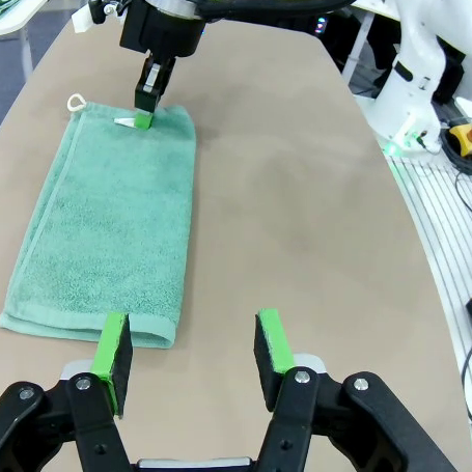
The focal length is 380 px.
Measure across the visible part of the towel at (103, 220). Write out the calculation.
Actual size ≈ 17.9 cm
Edge pixels: (33, 213), (189, 230)
Apparent size = √((189 - 33)² + (230 - 213)²) = 157 px
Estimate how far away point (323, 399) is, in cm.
9.6
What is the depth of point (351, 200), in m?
0.48
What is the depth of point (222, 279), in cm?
38.2
